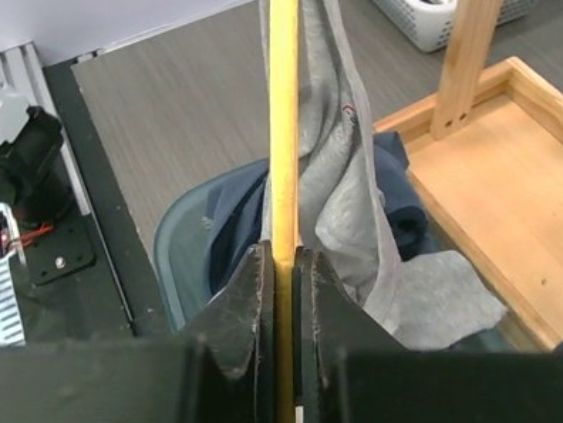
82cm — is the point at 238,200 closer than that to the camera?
Yes
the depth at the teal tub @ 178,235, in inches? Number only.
21.7
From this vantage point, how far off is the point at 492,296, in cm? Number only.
47.4
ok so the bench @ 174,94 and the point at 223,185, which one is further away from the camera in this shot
bench @ 174,94
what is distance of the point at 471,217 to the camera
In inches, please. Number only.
24.2
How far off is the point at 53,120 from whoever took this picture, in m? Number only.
0.572
